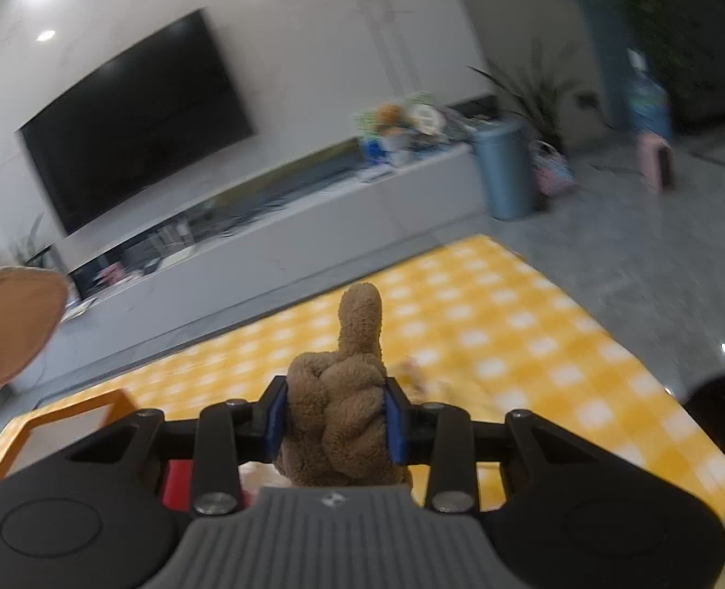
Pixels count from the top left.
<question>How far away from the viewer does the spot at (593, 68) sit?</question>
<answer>From where the picture was taken, the spot at (593, 68) is about 172 cm away.</answer>
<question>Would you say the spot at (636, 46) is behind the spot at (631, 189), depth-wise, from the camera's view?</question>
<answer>Yes.</answer>
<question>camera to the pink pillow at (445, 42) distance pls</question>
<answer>The camera can't see the pink pillow from here.</answer>
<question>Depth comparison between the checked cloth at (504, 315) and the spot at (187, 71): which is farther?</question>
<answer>Seen from the camera, of the checked cloth at (504, 315) and the spot at (187, 71) the further one is the spot at (187, 71).</answer>
